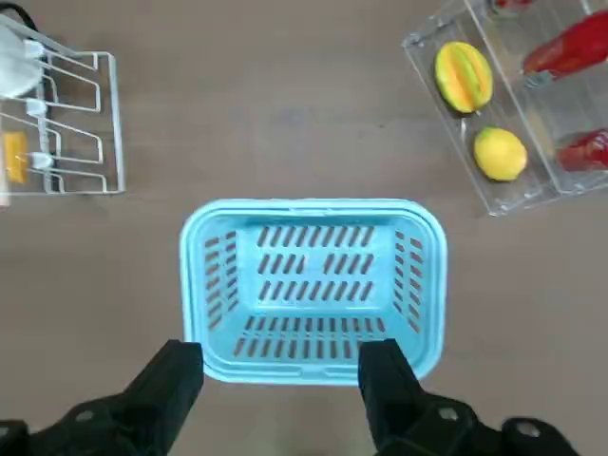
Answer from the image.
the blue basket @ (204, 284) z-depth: 48.2 cm
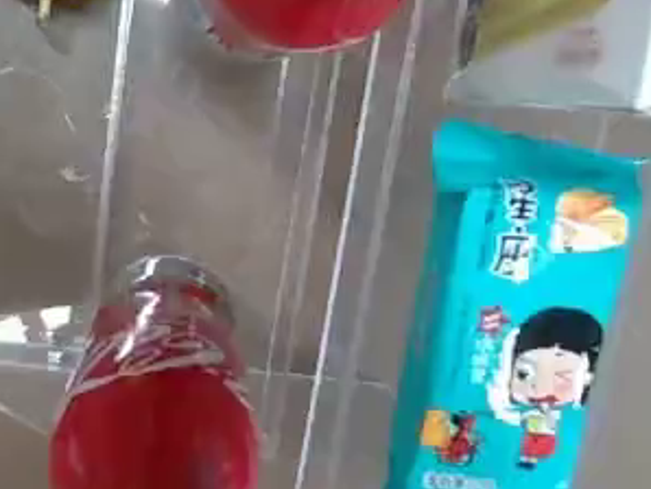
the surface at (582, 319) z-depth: 23.5 cm
